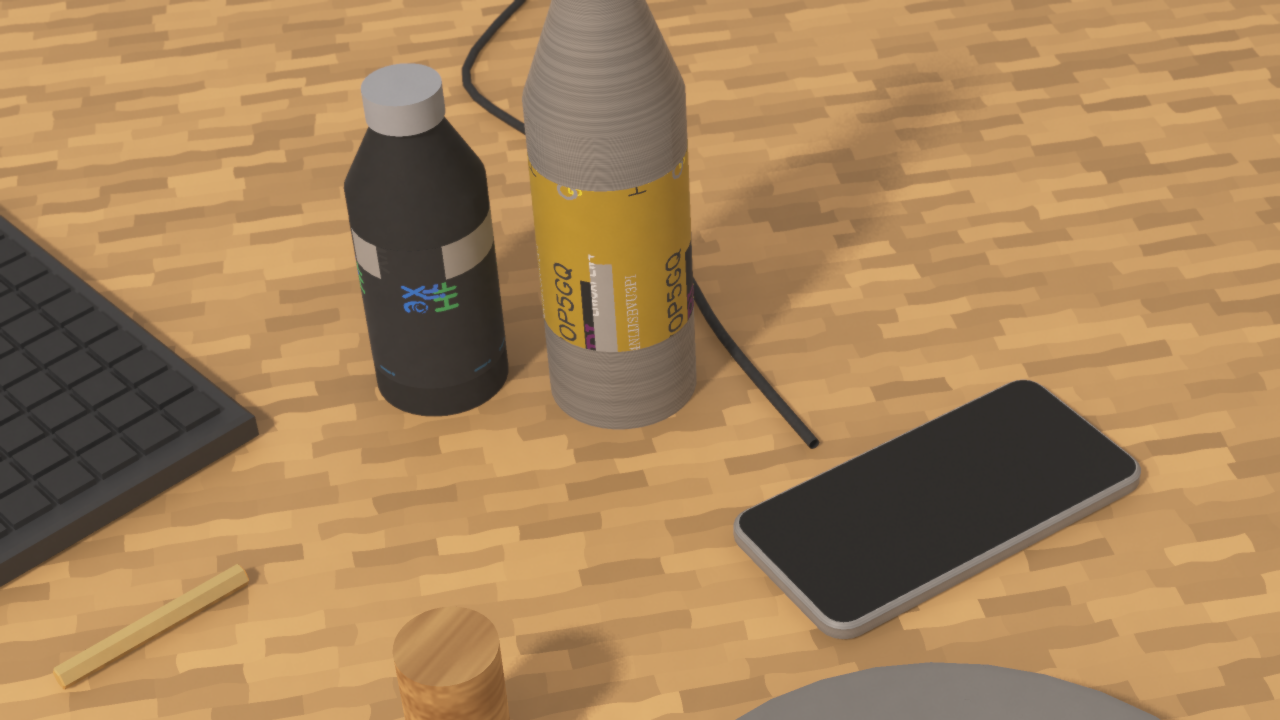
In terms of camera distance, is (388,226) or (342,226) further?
(342,226)

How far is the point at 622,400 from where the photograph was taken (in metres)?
0.779

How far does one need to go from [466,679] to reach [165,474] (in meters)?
0.212

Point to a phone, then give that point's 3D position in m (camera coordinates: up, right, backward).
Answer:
(933, 507), at (-0.055, 0.109, -0.734)

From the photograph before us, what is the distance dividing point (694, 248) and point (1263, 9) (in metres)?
0.350

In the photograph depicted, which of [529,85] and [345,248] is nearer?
[529,85]

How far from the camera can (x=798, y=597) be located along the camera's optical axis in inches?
27.74

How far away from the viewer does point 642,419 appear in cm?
78.7

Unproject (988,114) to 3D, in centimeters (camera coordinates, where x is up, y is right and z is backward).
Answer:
(11.8, 16.8, -95.2)

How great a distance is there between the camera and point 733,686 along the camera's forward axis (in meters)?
0.683

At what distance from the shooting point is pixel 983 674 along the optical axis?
0.652 meters

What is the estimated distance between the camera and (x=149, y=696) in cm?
69.2

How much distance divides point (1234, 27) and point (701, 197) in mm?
303

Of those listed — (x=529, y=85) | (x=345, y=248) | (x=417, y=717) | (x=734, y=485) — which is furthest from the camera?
(x=345, y=248)

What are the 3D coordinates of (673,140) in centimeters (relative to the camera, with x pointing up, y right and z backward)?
(8.0, 1.2, -71.7)

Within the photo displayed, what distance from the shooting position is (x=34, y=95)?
1.007 m

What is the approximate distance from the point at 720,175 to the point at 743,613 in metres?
0.278

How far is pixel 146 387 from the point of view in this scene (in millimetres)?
796
